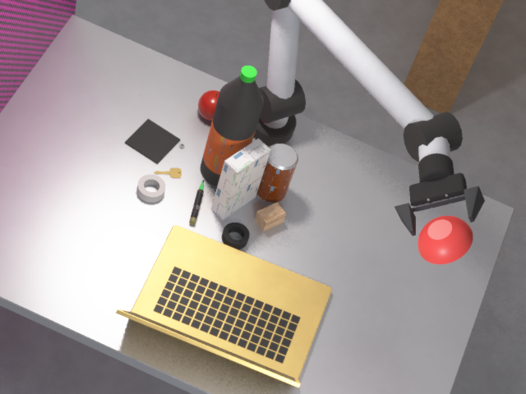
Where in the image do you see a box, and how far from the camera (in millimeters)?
(240, 178), 2531 millimeters

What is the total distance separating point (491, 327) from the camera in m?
3.50

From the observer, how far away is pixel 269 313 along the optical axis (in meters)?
2.50

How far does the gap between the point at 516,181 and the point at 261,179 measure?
1.41 m

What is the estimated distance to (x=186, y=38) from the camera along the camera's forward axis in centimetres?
390.1

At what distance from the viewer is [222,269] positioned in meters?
2.54

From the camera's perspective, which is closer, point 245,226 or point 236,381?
point 236,381

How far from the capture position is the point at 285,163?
8.473 feet

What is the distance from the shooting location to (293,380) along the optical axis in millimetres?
2234

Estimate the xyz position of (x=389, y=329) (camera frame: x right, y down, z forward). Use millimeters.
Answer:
(248, 260, 2546)

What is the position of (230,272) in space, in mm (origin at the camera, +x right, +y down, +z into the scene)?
(-63, 147, 2538)

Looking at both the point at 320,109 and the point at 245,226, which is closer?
the point at 245,226

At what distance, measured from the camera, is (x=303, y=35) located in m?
4.00

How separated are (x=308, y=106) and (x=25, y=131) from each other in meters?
1.34

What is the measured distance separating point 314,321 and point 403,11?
187.7cm

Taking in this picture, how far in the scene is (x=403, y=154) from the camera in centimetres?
379.9

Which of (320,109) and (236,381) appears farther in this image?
(320,109)

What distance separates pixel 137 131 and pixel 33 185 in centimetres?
25.8
